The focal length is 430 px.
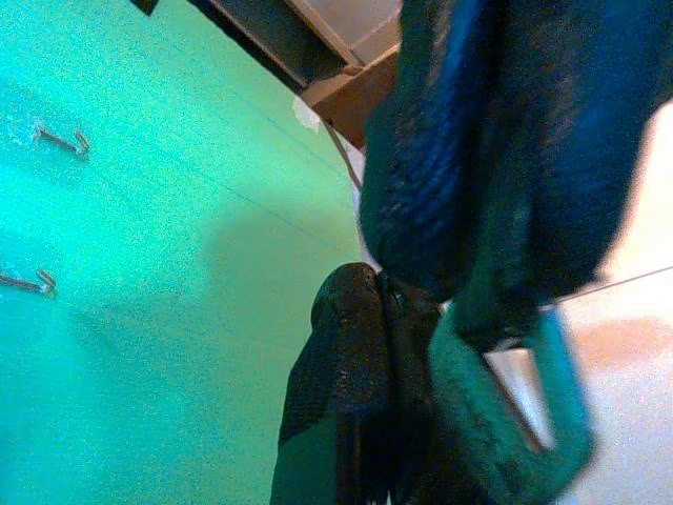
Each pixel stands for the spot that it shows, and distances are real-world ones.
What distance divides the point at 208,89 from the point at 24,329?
261 mm

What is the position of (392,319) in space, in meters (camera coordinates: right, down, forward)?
(0.009, 0.011, 0.072)

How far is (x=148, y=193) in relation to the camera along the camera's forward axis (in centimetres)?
27.7

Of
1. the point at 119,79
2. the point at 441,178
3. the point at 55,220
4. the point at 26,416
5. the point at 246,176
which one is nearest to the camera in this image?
the point at 441,178

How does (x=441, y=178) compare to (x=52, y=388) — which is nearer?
(x=441, y=178)

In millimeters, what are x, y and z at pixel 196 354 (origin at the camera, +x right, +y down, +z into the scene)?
(-86, 60, 257)

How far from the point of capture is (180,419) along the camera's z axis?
23.1cm

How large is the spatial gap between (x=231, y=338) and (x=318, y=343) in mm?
229

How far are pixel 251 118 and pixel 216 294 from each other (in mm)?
203

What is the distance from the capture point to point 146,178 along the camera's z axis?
0.925 ft

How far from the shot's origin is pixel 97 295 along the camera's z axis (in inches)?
8.74

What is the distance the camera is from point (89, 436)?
0.633 feet

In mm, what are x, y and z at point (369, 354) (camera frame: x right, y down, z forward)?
(5, 15, 63)

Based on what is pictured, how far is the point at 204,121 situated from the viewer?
1.168ft

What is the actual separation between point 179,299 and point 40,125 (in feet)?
0.403

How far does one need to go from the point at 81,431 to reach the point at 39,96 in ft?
0.612

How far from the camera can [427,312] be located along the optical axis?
7.2cm

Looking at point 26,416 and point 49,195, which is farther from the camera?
point 49,195

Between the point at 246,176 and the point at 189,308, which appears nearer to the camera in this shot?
the point at 189,308

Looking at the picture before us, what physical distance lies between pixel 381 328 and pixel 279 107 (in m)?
0.438

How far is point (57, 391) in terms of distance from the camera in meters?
0.190

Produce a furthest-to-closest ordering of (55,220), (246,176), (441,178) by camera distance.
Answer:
(246,176), (55,220), (441,178)

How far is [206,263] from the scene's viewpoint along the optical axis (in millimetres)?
293
